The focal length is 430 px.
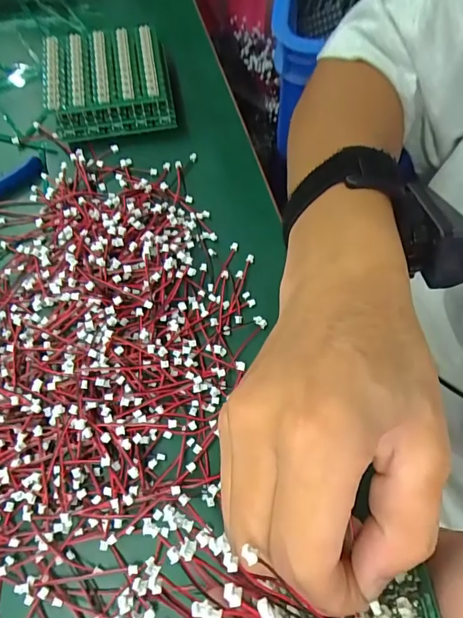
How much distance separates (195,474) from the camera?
0.239 m

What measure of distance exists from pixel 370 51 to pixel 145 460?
10.85 inches

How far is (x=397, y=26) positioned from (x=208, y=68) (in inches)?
6.04

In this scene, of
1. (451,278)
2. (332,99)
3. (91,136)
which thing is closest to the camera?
(451,278)

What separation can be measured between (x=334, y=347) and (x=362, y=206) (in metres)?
0.085

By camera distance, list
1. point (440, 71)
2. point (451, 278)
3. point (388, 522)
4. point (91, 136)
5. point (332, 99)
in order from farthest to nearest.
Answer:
point (91, 136) → point (332, 99) → point (440, 71) → point (451, 278) → point (388, 522)

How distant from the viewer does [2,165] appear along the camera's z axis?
1.110ft

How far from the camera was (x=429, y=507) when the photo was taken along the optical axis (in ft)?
0.446

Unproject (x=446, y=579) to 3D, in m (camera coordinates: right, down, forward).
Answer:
(0.075, 0.094, 0.149)

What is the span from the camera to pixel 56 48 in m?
0.324

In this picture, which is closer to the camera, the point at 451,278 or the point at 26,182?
the point at 451,278

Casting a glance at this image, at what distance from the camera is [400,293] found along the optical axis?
163 millimetres

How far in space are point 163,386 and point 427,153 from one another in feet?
0.812

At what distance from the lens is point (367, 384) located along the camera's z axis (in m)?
0.129

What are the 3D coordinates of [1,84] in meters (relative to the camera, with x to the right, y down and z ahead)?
(-0.191, -0.186, 0.355)

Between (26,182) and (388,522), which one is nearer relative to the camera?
(388,522)

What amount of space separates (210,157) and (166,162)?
0.034 meters

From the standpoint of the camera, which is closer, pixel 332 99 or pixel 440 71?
pixel 440 71

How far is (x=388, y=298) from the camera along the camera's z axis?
16.1cm

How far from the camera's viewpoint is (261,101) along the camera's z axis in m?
0.773

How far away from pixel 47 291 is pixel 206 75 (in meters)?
0.215

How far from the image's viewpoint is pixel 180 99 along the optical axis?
1.076 feet

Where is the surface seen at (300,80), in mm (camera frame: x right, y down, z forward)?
(76, -252, 472)
